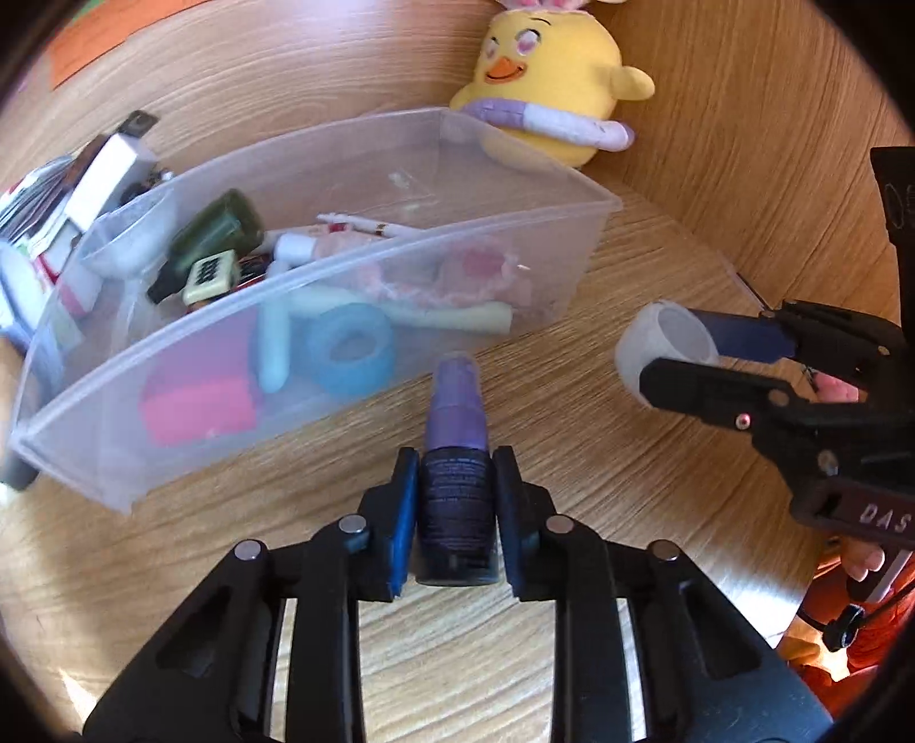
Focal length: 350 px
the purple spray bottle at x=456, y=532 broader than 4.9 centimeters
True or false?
false
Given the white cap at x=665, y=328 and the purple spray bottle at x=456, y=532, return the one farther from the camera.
The white cap is farther.
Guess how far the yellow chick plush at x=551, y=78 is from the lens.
I'd say 19.6 centimeters.
